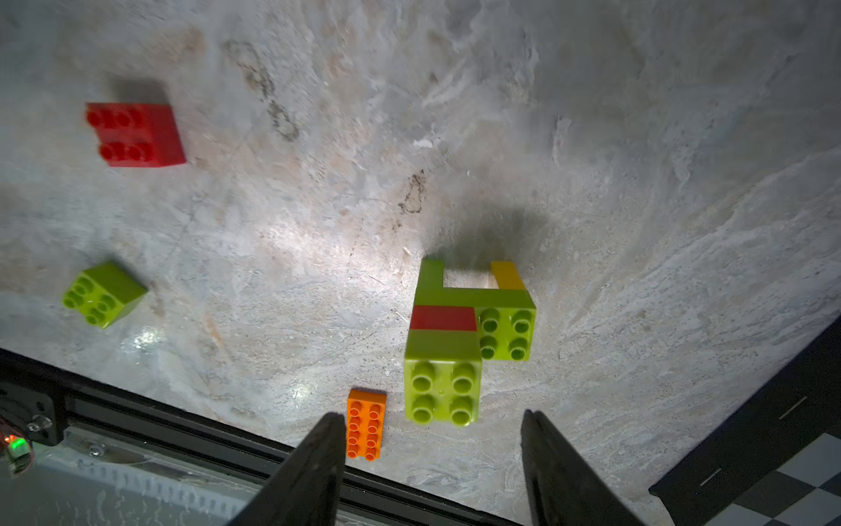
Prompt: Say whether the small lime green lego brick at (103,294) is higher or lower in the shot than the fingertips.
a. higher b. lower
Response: a. higher

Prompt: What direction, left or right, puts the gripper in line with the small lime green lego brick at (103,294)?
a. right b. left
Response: b. left

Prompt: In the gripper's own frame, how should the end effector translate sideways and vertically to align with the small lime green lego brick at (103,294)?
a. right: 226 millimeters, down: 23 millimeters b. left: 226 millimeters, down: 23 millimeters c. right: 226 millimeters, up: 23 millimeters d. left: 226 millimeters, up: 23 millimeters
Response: b. left: 226 millimeters, down: 23 millimeters

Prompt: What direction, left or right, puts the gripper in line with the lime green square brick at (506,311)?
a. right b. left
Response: a. right

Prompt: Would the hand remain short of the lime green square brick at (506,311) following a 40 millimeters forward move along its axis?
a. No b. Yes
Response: b. Yes

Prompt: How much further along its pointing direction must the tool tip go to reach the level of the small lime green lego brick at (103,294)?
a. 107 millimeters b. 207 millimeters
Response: a. 107 millimeters

